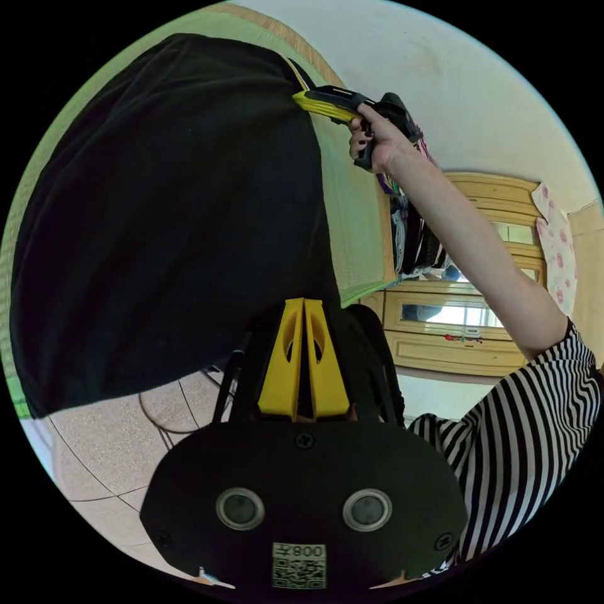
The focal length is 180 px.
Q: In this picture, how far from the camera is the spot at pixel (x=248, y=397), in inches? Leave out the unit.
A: 2.6
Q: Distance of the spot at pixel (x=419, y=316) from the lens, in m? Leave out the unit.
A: 1.469
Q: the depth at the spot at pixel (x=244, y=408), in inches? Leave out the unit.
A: 2.4
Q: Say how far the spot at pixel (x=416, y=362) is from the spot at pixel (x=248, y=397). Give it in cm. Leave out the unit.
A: 193.3
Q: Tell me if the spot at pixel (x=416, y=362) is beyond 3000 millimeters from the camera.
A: no
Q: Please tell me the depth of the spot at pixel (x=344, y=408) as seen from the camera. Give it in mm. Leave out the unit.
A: 62
